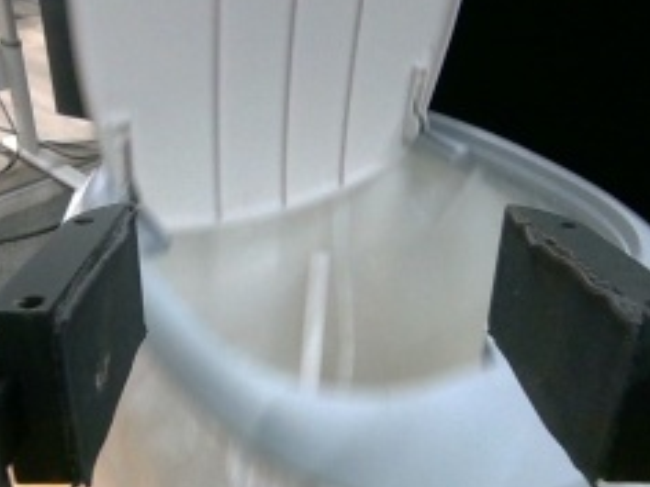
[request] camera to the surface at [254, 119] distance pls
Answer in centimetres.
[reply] 23.4
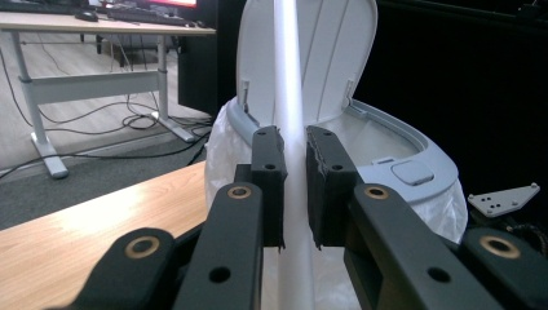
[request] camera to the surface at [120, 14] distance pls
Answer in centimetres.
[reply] 141.2
